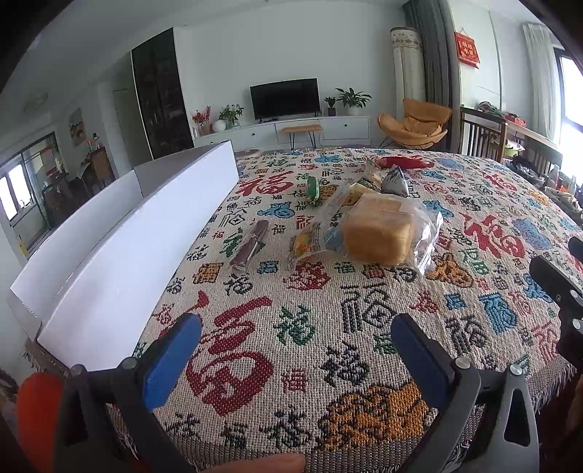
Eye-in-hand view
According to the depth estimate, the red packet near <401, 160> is 44 cm from the camera.
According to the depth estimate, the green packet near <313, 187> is 36 cm from the camera.
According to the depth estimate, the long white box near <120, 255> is 16 cm from the camera.
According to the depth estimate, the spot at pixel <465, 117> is 152 cm from the camera.
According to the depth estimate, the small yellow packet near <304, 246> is 23 cm from the camera.
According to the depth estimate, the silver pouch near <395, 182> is 34 cm from the camera.
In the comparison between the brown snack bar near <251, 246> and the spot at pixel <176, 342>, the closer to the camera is the spot at pixel <176, 342>.
